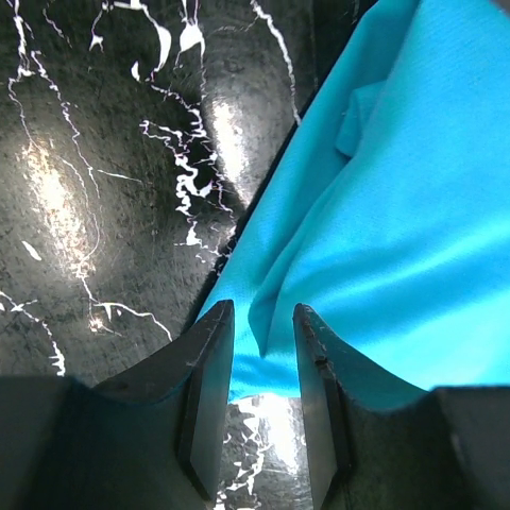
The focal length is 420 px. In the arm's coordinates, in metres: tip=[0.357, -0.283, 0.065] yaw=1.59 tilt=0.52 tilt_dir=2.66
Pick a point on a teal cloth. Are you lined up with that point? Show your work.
Teal cloth: pixel (431, 211)
Spot straight below the gripper: (240, 265)
Error right in the picture ≈ 0.067 m
Error up in the picture ≈ 0.032 m
Picture right, in the arm's axes = (cos(yaw), sin(yaw)) = (cos(1.59), sin(1.59)) = (-0.019, 1.000)
Picture up, in the arm's axes = (-sin(yaw), cos(yaw)) = (-1.000, -0.019)
Move = error right * picture right + error up * picture up = 0.067 * (-0.019, 1.000) + 0.032 * (-1.000, -0.019) = (-0.033, 0.066) m
Goal = tip + move = (0.357, -0.283) + (-0.033, 0.066) = (0.324, -0.217) m
Distance to move = sqrt((-0.033)^2 + 0.066^2) = 0.074 m
Lined up (within 0.02 m)? 0.074 >= 0.02, so no
